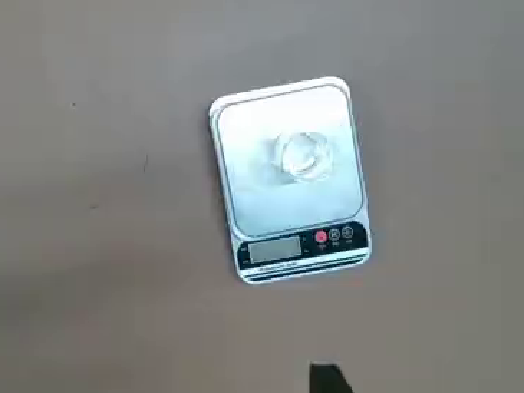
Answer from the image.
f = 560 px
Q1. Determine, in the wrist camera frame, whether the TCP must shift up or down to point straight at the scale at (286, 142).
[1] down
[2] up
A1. 2

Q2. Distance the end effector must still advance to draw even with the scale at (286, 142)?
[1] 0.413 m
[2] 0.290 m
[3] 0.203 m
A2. 1

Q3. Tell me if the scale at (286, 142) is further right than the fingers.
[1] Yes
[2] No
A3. 1

